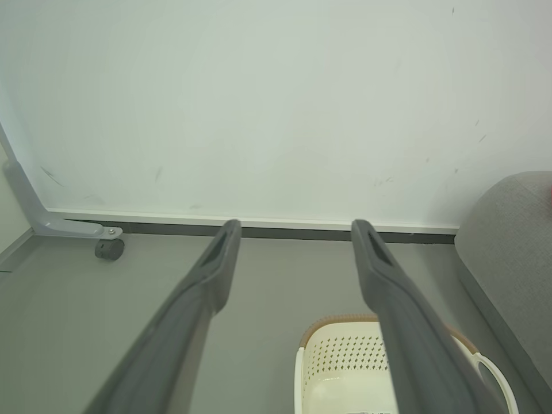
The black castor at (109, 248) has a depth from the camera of 0.656 m.
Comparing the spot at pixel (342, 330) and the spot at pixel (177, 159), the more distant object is the spot at pixel (177, 159).
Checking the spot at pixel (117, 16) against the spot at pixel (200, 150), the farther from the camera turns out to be the spot at pixel (200, 150).
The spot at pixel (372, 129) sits 0.619 m from the camera.
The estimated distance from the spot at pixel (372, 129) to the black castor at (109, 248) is 0.664 m.
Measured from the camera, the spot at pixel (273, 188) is 0.698 m away.
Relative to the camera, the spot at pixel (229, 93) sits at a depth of 0.579 m.
